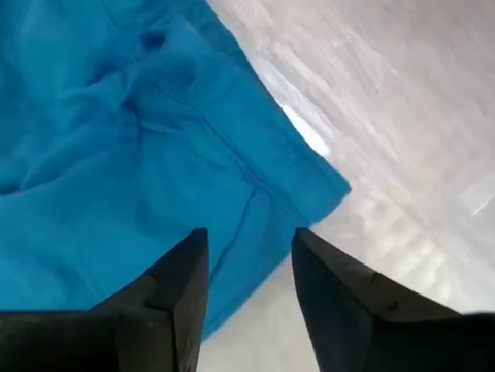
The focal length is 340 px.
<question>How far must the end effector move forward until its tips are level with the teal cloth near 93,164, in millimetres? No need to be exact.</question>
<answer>~96 millimetres.</answer>
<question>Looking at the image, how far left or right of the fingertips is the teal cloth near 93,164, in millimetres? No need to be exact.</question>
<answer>Left 85 millimetres.</answer>
